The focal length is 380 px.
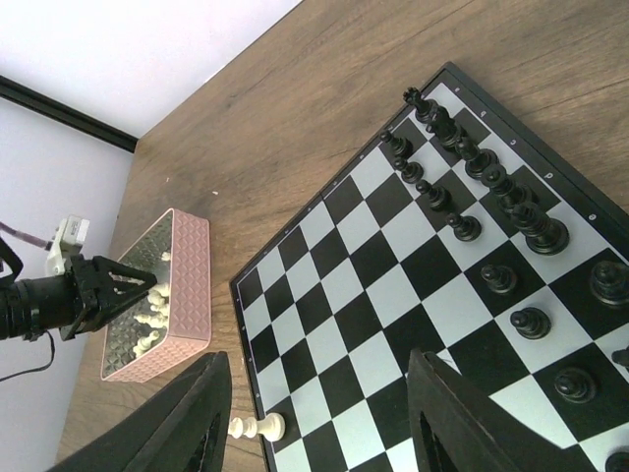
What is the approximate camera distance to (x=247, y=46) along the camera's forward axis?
0.61 m

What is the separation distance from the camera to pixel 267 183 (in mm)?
429

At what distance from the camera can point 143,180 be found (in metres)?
0.74

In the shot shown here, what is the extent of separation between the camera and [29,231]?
724 mm

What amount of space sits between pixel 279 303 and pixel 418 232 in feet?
0.45

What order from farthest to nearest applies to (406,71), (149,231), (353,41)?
1. (149,231)
2. (353,41)
3. (406,71)

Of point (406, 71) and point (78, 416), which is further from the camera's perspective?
point (78, 416)

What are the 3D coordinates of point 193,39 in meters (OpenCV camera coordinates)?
(-0.191, -0.314, 0.609)

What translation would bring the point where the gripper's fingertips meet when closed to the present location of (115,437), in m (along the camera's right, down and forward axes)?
(-0.031, -0.004, -0.038)

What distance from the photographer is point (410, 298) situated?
244 mm

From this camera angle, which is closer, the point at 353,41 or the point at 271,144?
the point at 353,41

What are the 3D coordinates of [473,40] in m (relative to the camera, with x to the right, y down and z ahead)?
(0.122, -0.148, 0.287)

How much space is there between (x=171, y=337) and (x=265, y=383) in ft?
0.42

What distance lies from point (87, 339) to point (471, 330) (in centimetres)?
70.7

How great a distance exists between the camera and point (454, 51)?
297 millimetres

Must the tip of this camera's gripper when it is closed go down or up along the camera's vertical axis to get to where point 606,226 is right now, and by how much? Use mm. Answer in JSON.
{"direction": "up", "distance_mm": 39}

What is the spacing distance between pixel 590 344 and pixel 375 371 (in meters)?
0.12

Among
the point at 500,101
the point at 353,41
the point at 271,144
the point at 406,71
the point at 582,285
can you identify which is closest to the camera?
the point at 582,285

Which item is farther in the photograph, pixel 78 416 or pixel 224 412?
pixel 78 416

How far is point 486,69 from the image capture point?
0.892 feet

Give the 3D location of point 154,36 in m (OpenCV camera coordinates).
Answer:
(-0.253, -0.319, 0.608)

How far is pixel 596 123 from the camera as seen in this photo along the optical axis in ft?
0.70

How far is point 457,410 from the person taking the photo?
0.213 ft

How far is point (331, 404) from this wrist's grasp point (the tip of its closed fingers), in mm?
186

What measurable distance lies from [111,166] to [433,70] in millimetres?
781

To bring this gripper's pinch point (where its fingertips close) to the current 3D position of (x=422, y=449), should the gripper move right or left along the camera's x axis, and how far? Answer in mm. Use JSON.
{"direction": "right", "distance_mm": 23}

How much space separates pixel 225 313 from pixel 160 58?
1.589 feet
